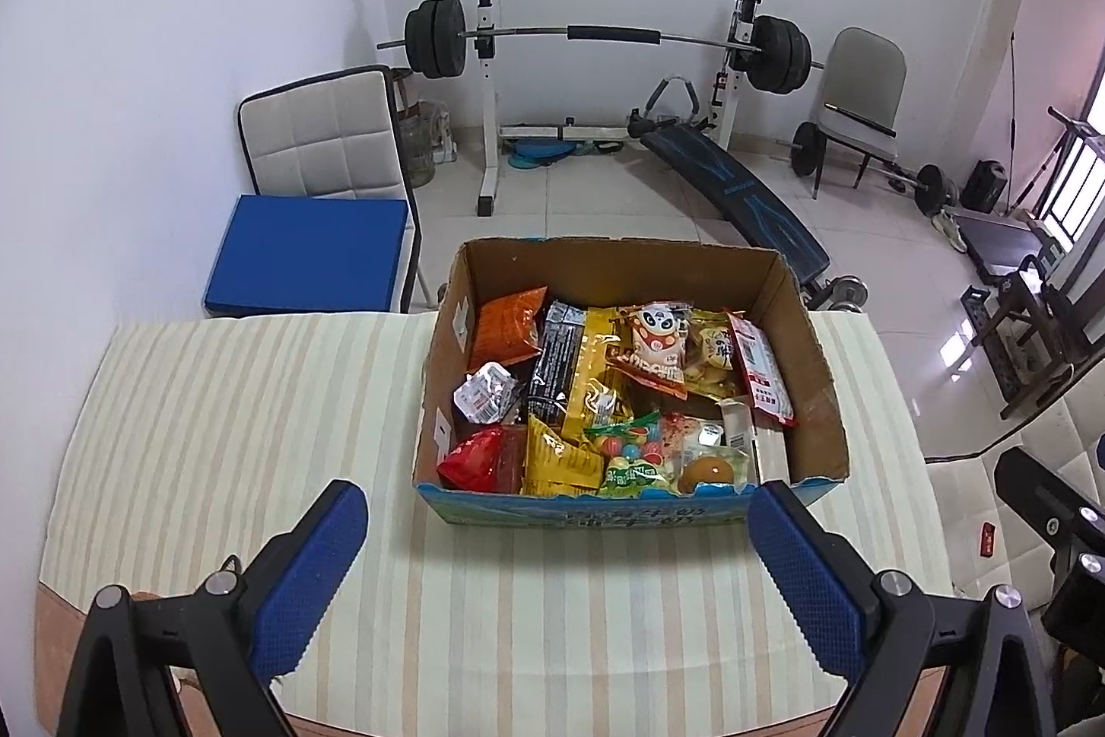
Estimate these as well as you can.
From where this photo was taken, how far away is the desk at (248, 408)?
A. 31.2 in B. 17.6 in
B.
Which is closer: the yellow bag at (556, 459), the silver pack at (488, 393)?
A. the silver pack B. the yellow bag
B.
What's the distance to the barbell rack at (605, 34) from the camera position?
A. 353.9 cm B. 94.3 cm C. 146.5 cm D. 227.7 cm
C.
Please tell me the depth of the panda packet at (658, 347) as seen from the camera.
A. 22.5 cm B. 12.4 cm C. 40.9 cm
C.
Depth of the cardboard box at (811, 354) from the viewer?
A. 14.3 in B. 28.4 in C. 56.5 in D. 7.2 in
A.
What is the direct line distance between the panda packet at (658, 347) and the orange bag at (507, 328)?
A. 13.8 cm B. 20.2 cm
A.
